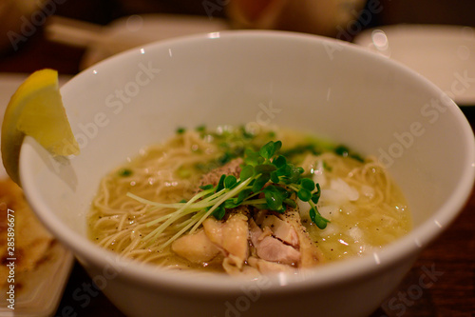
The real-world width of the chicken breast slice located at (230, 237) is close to 2.6 cm.
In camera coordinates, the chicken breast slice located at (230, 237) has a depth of 32.3 cm.
